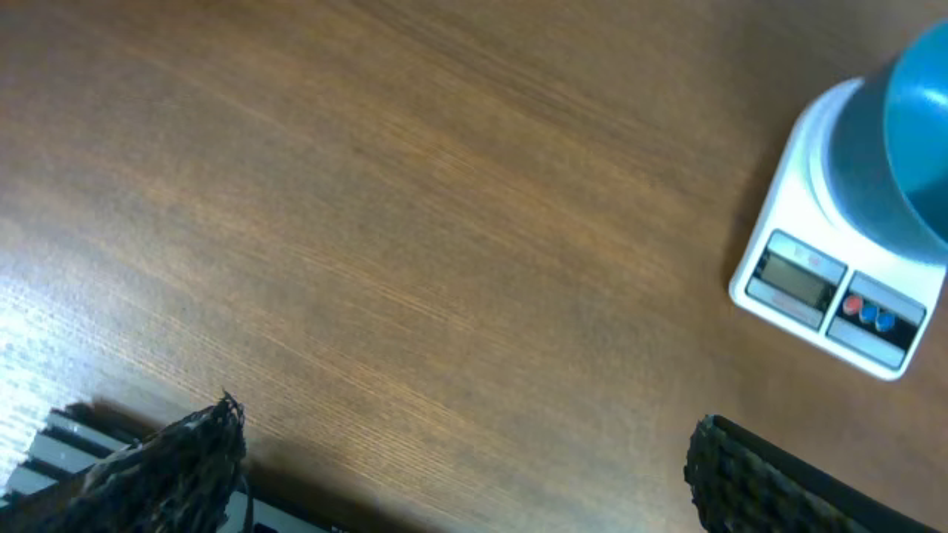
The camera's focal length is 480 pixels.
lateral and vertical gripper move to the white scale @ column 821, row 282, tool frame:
right: 10.4 inches; down: 3.8 inches
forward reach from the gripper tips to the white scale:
9.8 inches
